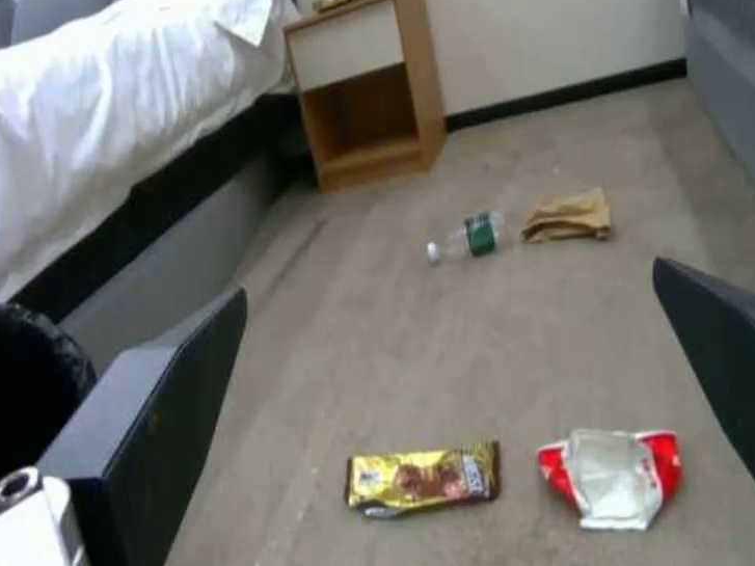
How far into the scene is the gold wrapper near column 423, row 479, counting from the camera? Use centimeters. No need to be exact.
67 cm
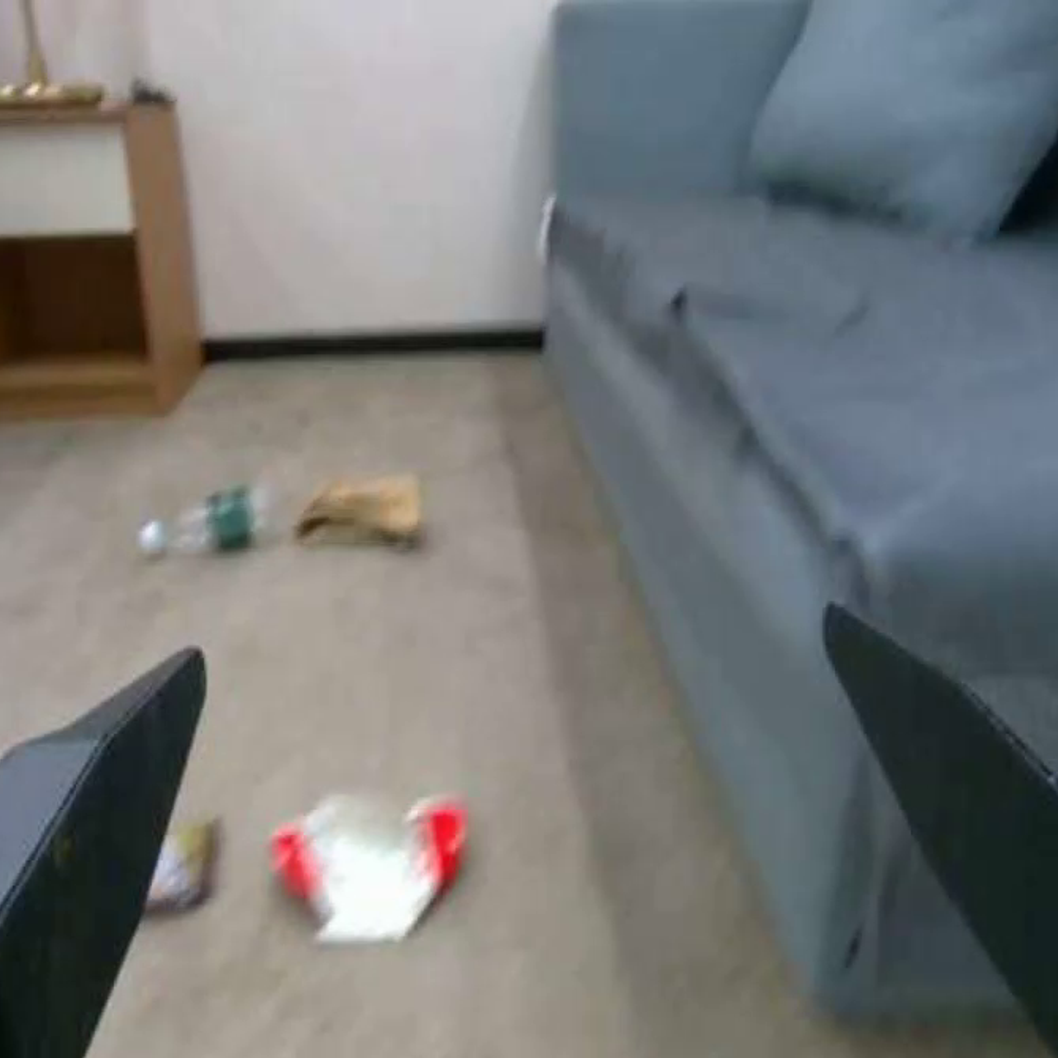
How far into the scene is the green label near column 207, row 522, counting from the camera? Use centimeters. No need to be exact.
110 cm
